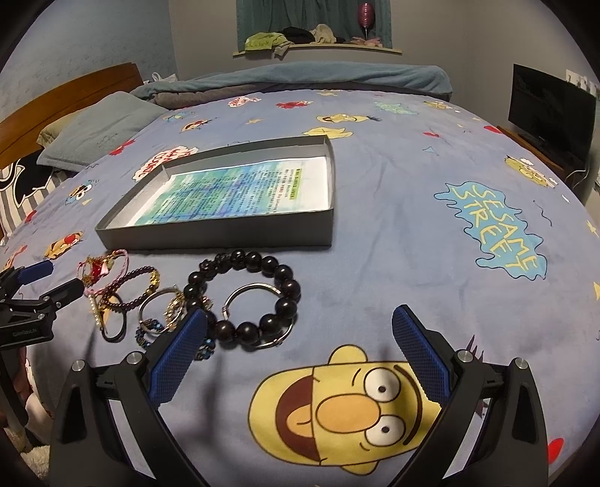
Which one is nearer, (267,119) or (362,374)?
(362,374)

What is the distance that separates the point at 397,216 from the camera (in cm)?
21.2

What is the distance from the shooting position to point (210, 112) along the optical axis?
2.481ft

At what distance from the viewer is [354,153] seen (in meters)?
0.330

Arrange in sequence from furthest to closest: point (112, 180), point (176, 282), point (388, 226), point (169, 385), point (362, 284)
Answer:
point (112, 180) > point (388, 226) > point (176, 282) > point (362, 284) > point (169, 385)

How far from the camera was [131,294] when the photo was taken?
179 mm

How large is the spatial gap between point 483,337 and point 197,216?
0.992ft

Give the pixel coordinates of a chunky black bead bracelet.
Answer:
(248, 296)

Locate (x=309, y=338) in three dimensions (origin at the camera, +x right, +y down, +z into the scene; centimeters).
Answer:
(0.8, 6.0, 14.0)

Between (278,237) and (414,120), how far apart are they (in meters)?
0.544

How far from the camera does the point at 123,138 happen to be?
2.220 ft

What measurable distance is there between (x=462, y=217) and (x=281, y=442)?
0.261m

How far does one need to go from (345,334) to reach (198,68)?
2.675m

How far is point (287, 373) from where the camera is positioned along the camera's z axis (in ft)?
0.415

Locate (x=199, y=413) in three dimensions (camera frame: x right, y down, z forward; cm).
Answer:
(-6.2, 10.7, 10.9)

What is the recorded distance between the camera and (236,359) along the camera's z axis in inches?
5.24

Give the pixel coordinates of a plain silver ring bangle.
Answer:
(259, 317)

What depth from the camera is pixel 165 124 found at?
74.2 centimetres

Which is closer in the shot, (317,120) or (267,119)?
(317,120)
